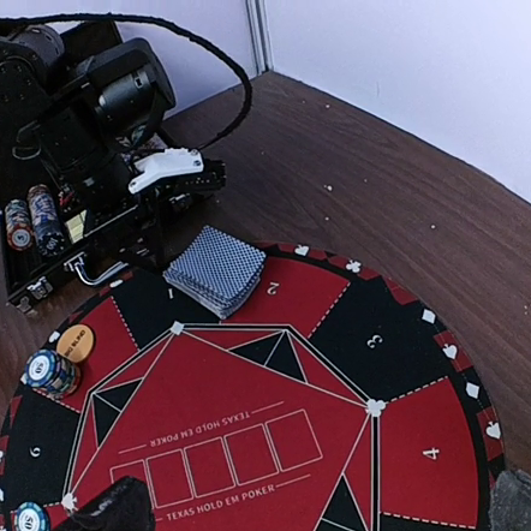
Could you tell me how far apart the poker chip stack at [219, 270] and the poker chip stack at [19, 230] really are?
Approximately 0.326 m.

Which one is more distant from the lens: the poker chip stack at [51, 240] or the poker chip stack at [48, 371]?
The poker chip stack at [51, 240].

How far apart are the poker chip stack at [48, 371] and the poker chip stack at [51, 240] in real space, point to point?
Approximately 0.203 m.

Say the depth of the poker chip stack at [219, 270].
Approximately 0.393 m.

